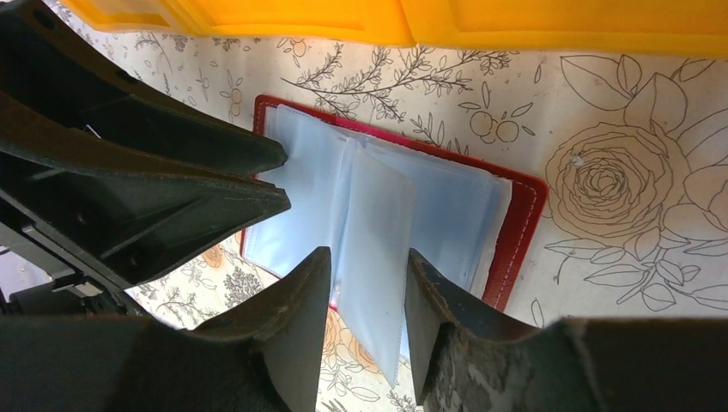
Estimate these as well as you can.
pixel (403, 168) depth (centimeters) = 16.1
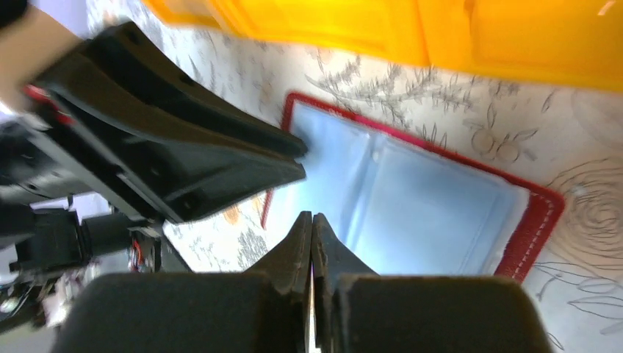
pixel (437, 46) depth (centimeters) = 10.2
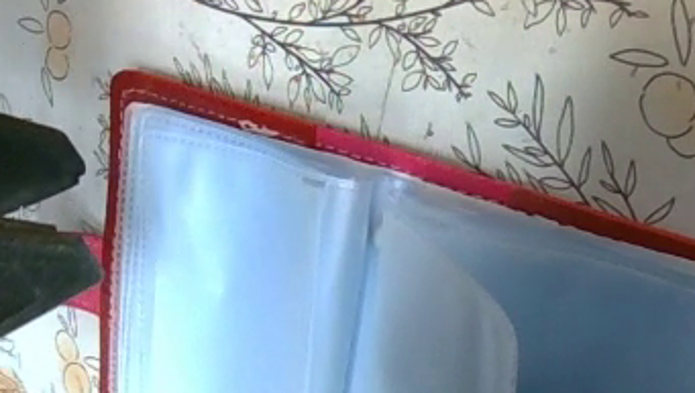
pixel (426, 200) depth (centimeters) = 15.7
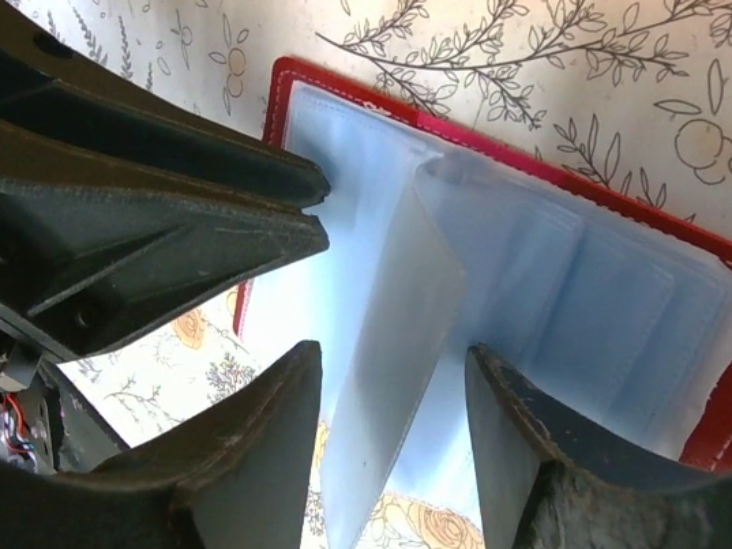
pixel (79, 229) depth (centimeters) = 15.2
